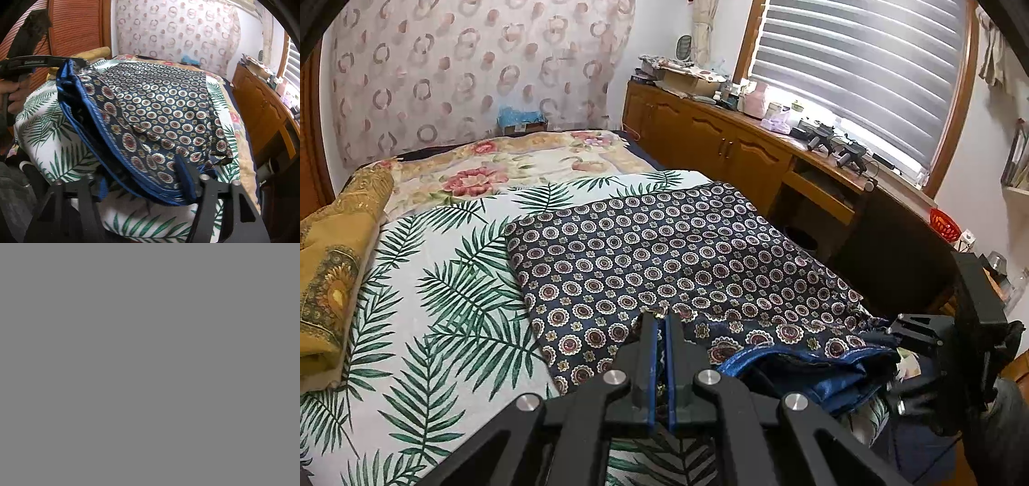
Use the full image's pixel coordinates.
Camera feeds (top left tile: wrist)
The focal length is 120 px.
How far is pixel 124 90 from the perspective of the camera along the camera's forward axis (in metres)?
0.23

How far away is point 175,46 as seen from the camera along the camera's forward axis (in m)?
1.59

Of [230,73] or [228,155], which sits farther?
[230,73]

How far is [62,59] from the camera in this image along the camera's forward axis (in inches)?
4.85

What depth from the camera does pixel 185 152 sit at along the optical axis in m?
0.13

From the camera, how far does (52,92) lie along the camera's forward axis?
0.26 meters

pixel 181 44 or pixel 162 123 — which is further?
pixel 181 44

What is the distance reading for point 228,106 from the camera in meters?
0.70

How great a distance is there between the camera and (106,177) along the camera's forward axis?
8.6 centimetres

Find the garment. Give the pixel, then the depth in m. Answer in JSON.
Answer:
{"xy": [159, 112], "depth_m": 0.178}

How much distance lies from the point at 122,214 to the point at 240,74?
6.977 ft

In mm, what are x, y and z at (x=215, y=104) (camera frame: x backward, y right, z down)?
(-234, 159, -46)

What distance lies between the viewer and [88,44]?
0.90 meters

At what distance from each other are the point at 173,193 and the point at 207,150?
74 mm

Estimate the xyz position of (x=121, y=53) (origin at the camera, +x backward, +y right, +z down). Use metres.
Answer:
(-1.975, -0.522, -1.414)

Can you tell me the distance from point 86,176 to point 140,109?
13.2cm

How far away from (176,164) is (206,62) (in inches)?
81.65
